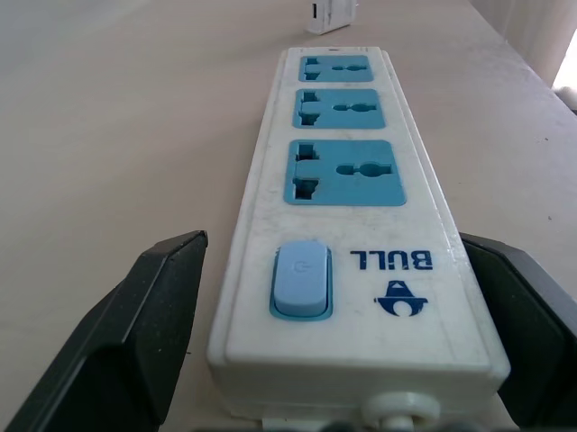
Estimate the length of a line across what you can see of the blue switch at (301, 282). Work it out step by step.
True size ≈ 1.7 cm
Edges: (301, 241), (301, 319)
Apparent size = 319 − 241 = 78 px
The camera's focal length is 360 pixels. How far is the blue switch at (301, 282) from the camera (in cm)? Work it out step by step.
Distance = focal length × true size / apparent size = 360 × 1.7 / 78 = 7.8 cm
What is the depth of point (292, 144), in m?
0.117
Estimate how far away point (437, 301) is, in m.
0.071
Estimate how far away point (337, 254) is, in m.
0.082
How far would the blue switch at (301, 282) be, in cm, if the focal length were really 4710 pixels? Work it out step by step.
Distance = focal length × true size / apparent size = 4710 × 1.7 / 78 = 102.7 cm
